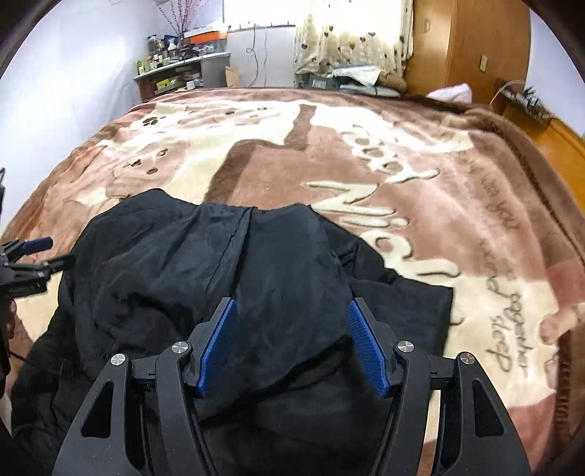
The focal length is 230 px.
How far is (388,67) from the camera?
121.4 cm

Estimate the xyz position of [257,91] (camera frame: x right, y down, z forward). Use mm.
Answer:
(-156, -733, 885)

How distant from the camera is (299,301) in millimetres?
171

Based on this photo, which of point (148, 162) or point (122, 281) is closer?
point (122, 281)

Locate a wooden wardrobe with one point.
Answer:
(464, 48)

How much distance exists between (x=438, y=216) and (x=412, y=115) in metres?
0.688

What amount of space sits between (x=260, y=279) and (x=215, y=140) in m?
0.490

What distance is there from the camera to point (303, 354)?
14.7 centimetres

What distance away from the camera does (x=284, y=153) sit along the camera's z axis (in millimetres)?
476

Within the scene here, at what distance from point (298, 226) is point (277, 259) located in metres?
0.047

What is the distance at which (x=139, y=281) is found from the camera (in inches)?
6.22

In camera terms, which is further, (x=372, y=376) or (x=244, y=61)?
(x=244, y=61)

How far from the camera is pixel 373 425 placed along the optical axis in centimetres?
12.7

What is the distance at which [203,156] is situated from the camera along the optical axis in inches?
18.75

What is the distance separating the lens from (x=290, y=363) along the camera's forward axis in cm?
14.4

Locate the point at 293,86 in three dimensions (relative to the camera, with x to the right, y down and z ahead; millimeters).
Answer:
(22, -1338, 1560)

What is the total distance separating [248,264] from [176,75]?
6.674 feet

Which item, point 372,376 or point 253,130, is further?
point 253,130
